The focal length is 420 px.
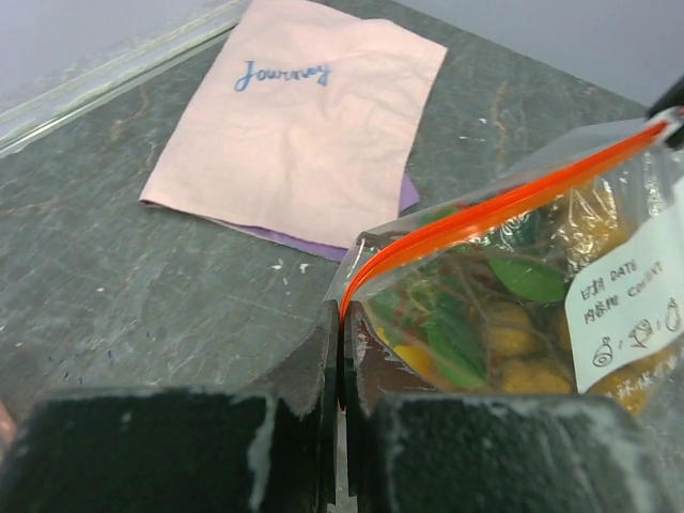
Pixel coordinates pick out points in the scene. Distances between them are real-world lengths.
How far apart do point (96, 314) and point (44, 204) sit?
152 millimetres

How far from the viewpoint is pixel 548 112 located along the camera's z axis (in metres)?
0.55

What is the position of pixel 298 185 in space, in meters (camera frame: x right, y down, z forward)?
(-0.052, -0.074, 0.439)

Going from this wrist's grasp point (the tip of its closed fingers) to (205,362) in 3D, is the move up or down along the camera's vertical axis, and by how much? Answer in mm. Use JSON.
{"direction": "down", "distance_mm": 68}

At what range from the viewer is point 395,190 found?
17.33 inches

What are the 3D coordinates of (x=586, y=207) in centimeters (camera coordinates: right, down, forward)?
(9.6, -1.9, 16.8)

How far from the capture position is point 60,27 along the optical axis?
0.48 m

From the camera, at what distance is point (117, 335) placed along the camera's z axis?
34.8cm

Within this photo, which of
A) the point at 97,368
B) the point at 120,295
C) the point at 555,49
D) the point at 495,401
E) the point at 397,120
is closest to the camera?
the point at 495,401

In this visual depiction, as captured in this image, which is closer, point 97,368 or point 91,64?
point 97,368

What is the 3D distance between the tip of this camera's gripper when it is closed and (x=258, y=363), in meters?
0.22

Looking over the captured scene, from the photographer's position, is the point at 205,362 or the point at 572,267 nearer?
the point at 572,267

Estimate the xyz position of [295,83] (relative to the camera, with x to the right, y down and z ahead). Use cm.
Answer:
(-6.5, -21.1, 50.9)

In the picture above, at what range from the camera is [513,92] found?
0.57 meters

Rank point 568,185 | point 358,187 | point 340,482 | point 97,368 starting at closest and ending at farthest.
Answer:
1. point 340,482
2. point 568,185
3. point 97,368
4. point 358,187

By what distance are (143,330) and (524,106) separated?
1.726 ft

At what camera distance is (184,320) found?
359mm

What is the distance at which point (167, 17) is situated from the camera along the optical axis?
57.3 centimetres

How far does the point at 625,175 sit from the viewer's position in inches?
6.64

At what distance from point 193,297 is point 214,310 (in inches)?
0.92

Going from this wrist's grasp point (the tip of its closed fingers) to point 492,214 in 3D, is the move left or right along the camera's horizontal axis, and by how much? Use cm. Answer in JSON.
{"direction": "right", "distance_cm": 5.6}

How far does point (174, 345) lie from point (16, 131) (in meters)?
0.34

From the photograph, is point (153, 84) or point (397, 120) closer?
point (397, 120)

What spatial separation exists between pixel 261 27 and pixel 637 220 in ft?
1.83

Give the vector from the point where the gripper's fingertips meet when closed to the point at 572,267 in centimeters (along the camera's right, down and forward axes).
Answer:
(9.4, -1.4, 2.0)

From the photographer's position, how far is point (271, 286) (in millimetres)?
382

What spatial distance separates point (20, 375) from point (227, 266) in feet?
0.59
